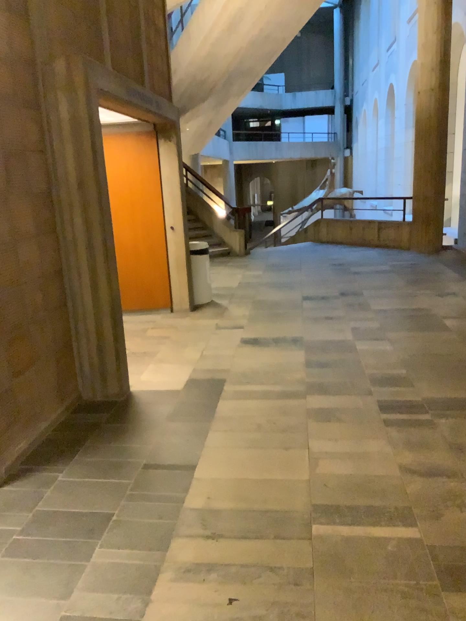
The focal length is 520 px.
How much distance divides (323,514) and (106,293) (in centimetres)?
204

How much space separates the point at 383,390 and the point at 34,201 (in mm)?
2585

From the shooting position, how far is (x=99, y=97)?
12.1ft

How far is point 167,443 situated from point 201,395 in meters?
0.69

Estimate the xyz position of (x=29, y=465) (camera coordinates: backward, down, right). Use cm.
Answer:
(-283, 88, -110)

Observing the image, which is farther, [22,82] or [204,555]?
[22,82]

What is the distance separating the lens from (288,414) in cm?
331

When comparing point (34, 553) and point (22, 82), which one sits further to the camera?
point (22, 82)

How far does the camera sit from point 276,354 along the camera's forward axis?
4.41 meters

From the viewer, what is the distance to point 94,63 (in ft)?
11.4

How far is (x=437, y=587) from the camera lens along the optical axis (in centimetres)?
190

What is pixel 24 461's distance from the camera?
288 cm

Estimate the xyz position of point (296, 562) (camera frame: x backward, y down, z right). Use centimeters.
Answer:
(-204, 102, 25)

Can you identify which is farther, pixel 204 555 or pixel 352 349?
pixel 352 349

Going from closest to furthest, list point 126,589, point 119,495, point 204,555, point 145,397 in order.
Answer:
1. point 126,589
2. point 204,555
3. point 119,495
4. point 145,397

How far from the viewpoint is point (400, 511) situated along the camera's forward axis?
2.30 meters

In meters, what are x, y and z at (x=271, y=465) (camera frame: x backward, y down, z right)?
(-2.74, 0.86, 0.21)

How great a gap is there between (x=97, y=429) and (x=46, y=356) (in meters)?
0.56

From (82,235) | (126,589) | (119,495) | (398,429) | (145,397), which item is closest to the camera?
(126,589)

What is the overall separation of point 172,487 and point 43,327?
134 centimetres

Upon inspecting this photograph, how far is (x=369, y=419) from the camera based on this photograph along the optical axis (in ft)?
10.4

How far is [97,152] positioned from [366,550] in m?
2.70

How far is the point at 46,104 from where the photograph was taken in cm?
329
